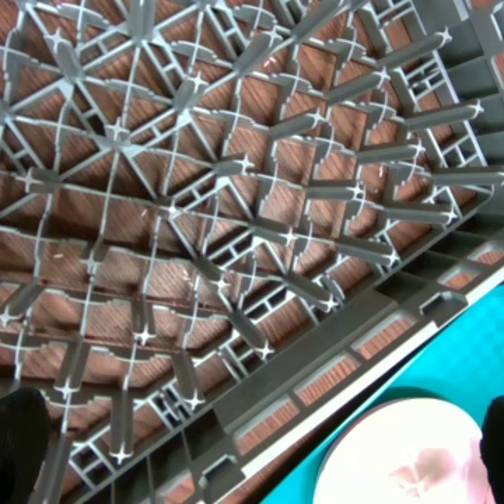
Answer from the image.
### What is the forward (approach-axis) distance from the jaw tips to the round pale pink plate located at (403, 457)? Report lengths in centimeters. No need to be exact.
22 cm

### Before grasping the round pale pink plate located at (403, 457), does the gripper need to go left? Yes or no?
no

